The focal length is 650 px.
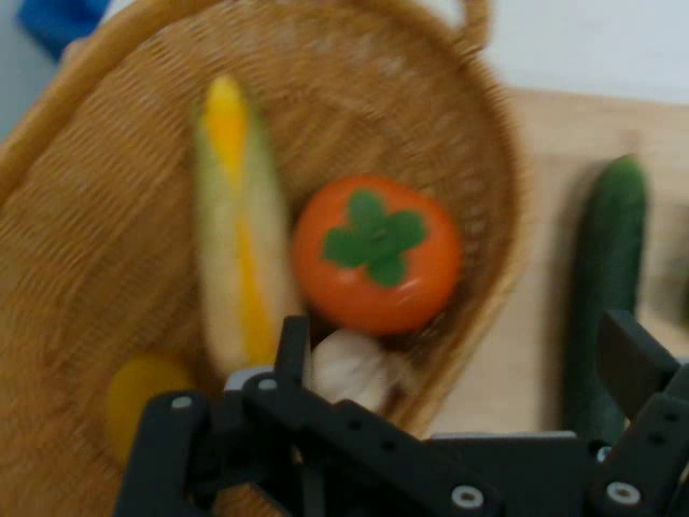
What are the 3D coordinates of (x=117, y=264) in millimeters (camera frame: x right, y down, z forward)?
(-137, 4, 395)

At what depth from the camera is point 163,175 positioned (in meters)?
0.41

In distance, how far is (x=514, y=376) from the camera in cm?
37.0

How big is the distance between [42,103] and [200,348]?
16.0cm

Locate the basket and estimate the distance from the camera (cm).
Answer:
(97, 248), 39.6 cm

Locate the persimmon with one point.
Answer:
[377, 252]

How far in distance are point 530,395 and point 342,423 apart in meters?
0.28

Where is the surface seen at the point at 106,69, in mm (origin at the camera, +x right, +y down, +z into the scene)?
(-135, -106, 370)

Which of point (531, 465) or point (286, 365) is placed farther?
point (286, 365)

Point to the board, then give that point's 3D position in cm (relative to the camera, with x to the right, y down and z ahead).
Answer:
(528, 366), at (10.4, 6.2, 37.1)

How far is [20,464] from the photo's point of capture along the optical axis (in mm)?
361

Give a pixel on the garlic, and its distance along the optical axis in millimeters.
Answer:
(351, 366), 328 millimeters

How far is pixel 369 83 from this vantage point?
0.40 meters

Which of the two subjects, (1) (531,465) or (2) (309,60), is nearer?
(1) (531,465)

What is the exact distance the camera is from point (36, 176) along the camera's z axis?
1.221 ft

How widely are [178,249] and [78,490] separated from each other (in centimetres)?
14.5

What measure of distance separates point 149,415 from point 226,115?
0.27 metres

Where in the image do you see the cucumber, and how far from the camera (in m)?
(602,290), 0.355 m

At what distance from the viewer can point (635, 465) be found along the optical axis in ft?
0.33

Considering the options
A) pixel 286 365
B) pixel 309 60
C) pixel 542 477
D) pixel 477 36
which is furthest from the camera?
pixel 309 60

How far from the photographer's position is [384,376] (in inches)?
13.09

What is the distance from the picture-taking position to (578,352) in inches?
13.80

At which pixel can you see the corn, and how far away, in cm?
[237, 237], 35.0 cm
